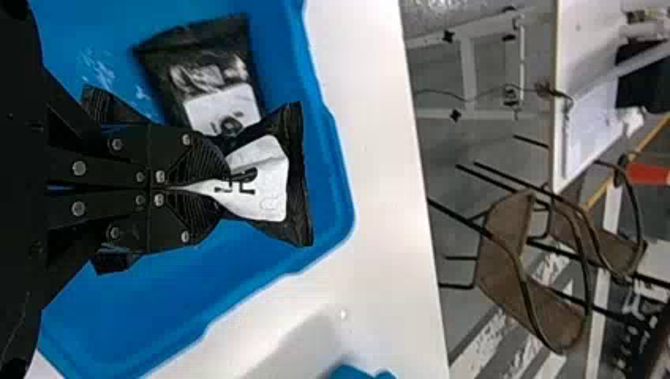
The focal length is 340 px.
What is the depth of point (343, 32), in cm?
37.0
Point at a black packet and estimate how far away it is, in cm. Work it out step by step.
Location: (196, 59)
Opposite edges: (158, 91), (254, 71)
Span in the image = √((254 − 158)² + (91 − 71)²) = 98 px
True span ≈ 7.6 cm
Depth = focal length × true span / span in the image = 340 × 7.6 / 98 = 26.4 cm
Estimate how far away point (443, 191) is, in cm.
188.1
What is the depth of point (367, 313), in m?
0.491
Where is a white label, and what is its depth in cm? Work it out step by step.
Location: (222, 111)
Opposite edges: (191, 124), (256, 103)
Span in the image = √((256 − 191)² + (124 − 103)²) = 68 px
True span ≈ 5.6 cm
Depth = focal length × true span / span in the image = 340 × 5.6 / 68 = 28.0 cm
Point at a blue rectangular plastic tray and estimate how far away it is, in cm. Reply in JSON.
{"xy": [124, 319], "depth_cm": 25.6}
